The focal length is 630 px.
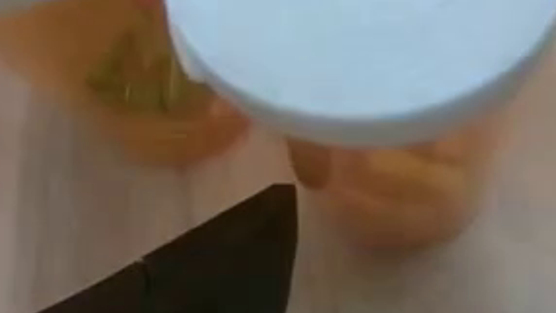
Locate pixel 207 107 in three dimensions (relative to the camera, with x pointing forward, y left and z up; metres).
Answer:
(0.124, 0.013, 0.009)

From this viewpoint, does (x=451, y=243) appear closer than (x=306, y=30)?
No

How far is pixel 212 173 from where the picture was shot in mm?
133

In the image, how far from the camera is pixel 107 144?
5.56 inches

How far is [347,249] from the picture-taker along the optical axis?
121 millimetres

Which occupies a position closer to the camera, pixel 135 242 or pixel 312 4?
pixel 312 4

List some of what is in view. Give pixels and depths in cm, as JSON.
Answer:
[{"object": "orange pill bottle", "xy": [364, 18], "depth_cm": 6.3}]

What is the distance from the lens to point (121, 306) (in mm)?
69

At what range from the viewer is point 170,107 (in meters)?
0.122

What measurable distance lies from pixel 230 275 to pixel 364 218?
0.037 metres

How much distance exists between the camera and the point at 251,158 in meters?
0.133

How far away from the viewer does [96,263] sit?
0.132m

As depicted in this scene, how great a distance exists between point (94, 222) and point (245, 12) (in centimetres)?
8.1

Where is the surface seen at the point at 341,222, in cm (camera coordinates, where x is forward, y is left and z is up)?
(12.2, -1.2, -1.3)

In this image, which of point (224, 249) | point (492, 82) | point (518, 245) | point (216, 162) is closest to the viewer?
point (492, 82)

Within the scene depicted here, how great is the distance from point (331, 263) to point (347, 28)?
67 millimetres

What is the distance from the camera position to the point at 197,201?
0.433ft

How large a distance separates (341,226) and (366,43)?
66mm
